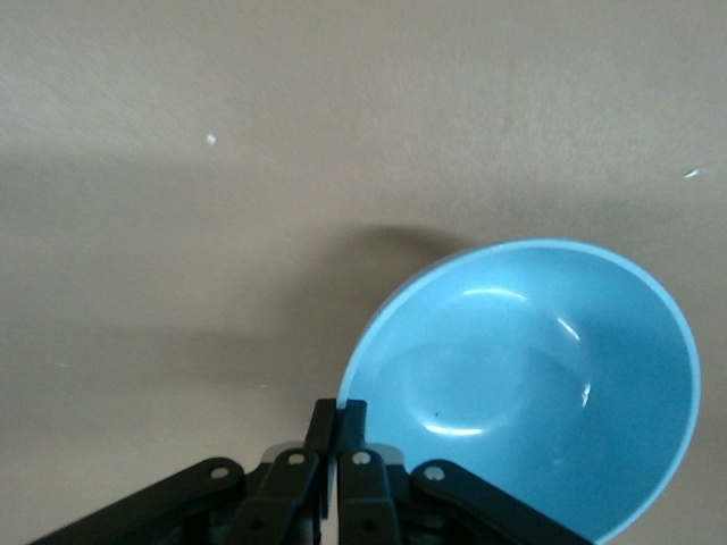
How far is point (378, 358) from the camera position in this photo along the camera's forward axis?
0.184 meters

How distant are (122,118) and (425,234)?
14.6 cm

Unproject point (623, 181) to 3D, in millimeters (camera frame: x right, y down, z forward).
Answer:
(127, -48, 217)

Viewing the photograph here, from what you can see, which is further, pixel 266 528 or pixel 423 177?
pixel 423 177

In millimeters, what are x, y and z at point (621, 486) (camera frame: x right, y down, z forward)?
(98, 81, 168)

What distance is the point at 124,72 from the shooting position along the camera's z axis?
0.610 feet

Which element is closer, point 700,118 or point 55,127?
point 55,127

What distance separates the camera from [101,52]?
0.183 m

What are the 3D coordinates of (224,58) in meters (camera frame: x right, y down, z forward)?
(-0.061, -0.094, 0.188)

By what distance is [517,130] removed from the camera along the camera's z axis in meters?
0.206

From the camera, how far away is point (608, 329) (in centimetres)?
17.6

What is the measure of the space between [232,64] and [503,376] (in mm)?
182

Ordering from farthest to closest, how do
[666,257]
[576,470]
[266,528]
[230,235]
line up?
[666,257], [230,235], [576,470], [266,528]

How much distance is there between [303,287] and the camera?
0.218 m

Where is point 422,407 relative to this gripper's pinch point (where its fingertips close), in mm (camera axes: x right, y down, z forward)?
(35, -4, 34)

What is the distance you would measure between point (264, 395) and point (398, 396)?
7.9 cm

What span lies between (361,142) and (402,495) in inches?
5.88

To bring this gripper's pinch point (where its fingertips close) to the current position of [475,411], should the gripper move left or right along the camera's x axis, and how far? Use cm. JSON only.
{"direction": "right", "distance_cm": 6.0}

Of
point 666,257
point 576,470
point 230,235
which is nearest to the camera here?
point 576,470

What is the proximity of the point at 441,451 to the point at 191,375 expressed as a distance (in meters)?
0.130

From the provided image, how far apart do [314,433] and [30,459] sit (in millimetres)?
192

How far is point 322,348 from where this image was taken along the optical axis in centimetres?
22.7

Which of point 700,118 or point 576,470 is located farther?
point 700,118

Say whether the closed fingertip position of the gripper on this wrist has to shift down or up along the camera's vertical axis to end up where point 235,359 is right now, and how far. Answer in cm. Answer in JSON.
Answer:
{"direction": "up", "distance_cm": 2.0}

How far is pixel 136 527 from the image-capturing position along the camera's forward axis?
9.2 centimetres

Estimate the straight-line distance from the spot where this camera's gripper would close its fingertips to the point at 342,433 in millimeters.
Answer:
32

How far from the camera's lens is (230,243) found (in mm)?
209
